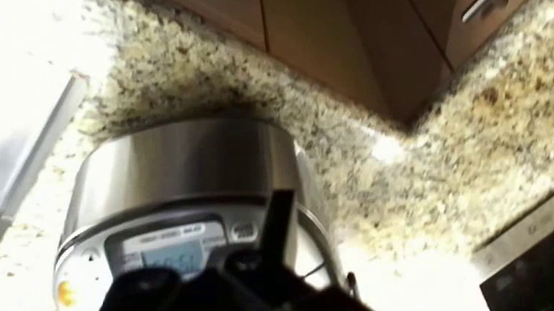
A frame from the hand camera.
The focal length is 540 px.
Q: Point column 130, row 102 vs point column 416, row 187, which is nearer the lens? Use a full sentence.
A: Of point column 130, row 102 and point column 416, row 187, the camera is closer to point column 130, row 102.
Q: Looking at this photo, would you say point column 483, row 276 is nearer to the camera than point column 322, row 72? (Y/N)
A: N
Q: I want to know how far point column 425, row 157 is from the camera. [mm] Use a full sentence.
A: Point column 425, row 157 is at a depth of 566 mm.
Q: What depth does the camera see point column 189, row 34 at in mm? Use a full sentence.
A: From the lens, point column 189, row 34 is about 463 mm away.
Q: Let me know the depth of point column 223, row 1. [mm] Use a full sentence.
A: The scene depth at point column 223, row 1 is 527 mm.
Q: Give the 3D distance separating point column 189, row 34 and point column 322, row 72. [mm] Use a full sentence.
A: Going straight from point column 189, row 34 to point column 322, row 72 covers 148 mm.
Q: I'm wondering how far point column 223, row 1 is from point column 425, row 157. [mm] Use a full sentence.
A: The real-world distance between point column 425, row 157 and point column 223, row 1 is approximately 261 mm.
